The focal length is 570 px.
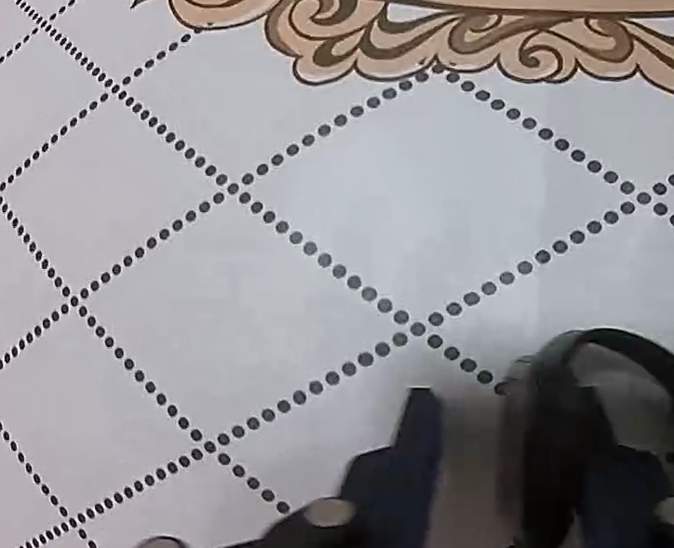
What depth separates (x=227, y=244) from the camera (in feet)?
0.488

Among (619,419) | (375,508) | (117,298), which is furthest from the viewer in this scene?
(117,298)

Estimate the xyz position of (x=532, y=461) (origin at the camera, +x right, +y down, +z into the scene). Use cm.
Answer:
(3.8, 3.9, 10.7)

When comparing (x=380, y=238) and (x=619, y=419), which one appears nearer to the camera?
(x=619, y=419)

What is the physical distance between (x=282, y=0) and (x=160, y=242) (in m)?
0.078

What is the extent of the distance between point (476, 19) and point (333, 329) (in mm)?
90

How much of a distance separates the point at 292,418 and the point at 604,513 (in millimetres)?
79

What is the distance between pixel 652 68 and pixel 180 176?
0.131 metres

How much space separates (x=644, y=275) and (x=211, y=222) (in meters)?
0.110

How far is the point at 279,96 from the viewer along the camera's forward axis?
15.2 centimetres

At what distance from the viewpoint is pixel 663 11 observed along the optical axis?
12.5 centimetres

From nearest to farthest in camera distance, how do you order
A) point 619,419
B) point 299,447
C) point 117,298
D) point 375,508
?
point 375,508 → point 619,419 → point 299,447 → point 117,298

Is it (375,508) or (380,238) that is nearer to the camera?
(375,508)

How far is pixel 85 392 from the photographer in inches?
6.15

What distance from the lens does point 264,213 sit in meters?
0.147

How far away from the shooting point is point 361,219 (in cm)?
13.9

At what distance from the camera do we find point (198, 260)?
0.150 meters

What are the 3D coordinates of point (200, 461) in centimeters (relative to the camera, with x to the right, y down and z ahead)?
(-3.8, 4.8, 14.2)

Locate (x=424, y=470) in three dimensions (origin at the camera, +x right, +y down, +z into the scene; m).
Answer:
(0.014, 0.034, 0.095)

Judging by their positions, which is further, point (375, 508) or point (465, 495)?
point (465, 495)

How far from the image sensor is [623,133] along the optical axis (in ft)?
0.406

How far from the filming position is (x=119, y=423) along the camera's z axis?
0.151m

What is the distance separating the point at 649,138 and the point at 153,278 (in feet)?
0.445
